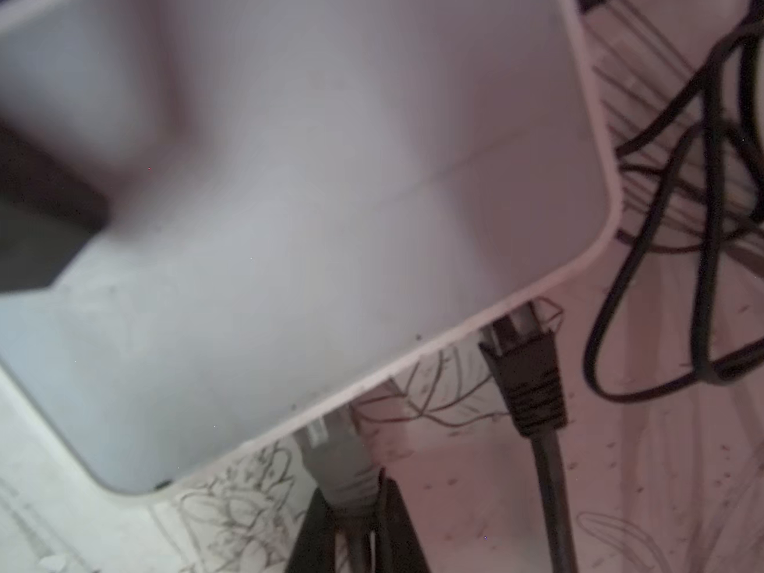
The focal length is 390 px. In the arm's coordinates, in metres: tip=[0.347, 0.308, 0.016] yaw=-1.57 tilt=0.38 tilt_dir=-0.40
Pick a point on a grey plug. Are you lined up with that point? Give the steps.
Grey plug: pixel (339, 466)
Going straight down, the gripper lands at: (347, 505)
Offset right in the picture ≈ -0.003 m
Offset up in the picture ≈ 0.014 m
Picture right, in the arm's axes = (cos(yaw), sin(yaw)) = (cos(-1.57), sin(-1.57)) = (0.001, -1.000)
Picture up, in the arm's axes = (-sin(yaw), cos(yaw)) = (1.000, 0.001)
Move = offset right × picture right + offset up × picture up = -0.003 × (0.001, -1.000) + 0.014 × (1.000, 0.001) = (0.014, 0.003) m
Goal = tip + move = (0.347, 0.308) + (0.014, 0.003) = (0.361, 0.311) m
Length of the move = √(0.014² + 0.003²) = 0.014 m
Lined up (within 0.02 m)? 0.014 < 0.02, so yes
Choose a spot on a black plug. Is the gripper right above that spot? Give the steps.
Black plug: pixel (529, 387)
Going straight down, the gripper lands at: (347, 505)
Offset right in the picture ≈ 0.037 m
Offset up in the picture ≈ 0.029 m
Picture right, in the arm's axes = (cos(yaw), sin(yaw)) = (cos(-1.57), sin(-1.57)) = (0.001, -1.000)
Picture up, in the arm's axes = (-sin(yaw), cos(yaw)) = (1.000, 0.001)
Move = offset right × picture right + offset up × picture up = 0.037 × (0.001, -1.000) + 0.029 × (1.000, 0.001) = (0.029, -0.037) m
Goal = tip + move = (0.347, 0.308) + (0.029, -0.037) = (0.376, 0.271) m
Length of the move = √(0.029² + (-0.037)²) = 0.047 m
Lined up (within 0.02 m)? 0.047 ≥ 0.02, so no
